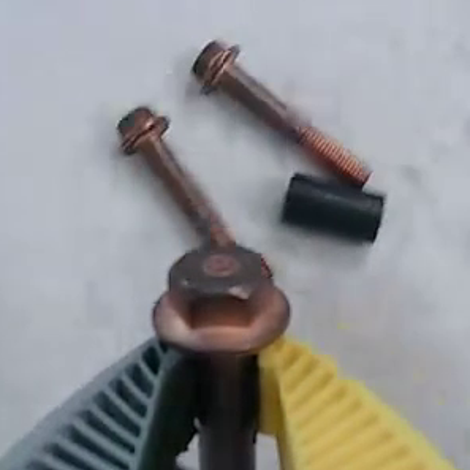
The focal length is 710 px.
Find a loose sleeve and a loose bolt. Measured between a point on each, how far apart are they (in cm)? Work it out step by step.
Loose sleeve: at (333, 206), depth ≈ 24.1 cm
Loose bolt: at (170, 165), depth ≈ 25.3 cm
Offset across the image ≈ 5.9 cm
Depth offset = 25.3 − 24.1 = 1.2 cm
Distance = √(offset across the image² + depth offset²) = √(5.9² + 1.2²) = 6.0 cm
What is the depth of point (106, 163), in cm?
25.9
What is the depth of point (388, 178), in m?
0.252
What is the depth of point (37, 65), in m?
0.266
